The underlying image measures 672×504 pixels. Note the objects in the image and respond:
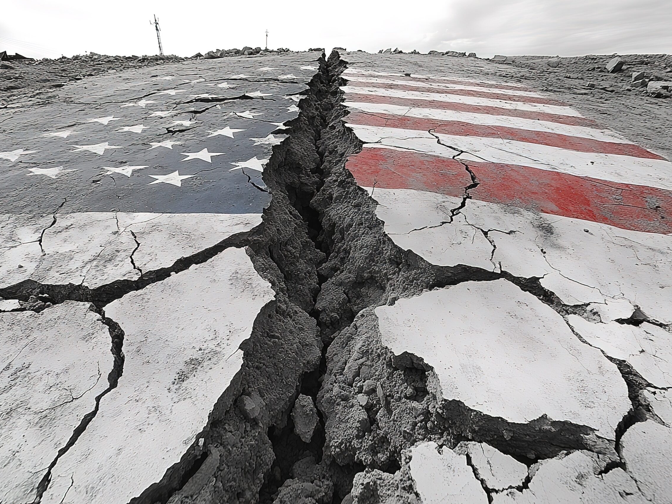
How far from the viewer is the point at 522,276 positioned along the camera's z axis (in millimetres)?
1418

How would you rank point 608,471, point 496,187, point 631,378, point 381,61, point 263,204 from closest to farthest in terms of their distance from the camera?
point 608,471
point 631,378
point 263,204
point 496,187
point 381,61

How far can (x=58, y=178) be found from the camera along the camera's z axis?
1.99 metres

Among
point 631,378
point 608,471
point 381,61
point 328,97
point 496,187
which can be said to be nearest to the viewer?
point 608,471

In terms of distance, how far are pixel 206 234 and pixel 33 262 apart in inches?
25.2

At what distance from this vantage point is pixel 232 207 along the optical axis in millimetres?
1707

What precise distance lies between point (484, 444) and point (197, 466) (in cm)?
69

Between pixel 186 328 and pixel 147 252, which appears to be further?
pixel 147 252

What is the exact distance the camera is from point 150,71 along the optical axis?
213 inches

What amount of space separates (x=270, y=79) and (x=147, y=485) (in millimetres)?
4419

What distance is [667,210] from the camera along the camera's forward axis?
196cm

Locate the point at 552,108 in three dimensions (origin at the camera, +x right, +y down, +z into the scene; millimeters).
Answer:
(2274, -1510, 3867)

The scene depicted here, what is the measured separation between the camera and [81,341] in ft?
3.44

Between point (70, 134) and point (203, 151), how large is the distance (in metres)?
1.25

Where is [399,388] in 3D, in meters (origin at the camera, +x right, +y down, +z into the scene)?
(0.19, 0.40, 1.06)

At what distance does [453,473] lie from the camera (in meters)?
0.85

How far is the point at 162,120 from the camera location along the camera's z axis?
9.77 ft

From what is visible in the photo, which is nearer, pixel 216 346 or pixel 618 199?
pixel 216 346

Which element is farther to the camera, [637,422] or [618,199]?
[618,199]

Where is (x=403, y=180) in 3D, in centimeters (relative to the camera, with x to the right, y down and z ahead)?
(39, -41, 209)

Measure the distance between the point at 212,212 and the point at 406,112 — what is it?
2.44 meters

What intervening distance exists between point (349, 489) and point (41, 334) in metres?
1.02

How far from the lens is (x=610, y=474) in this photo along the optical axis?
2.68ft
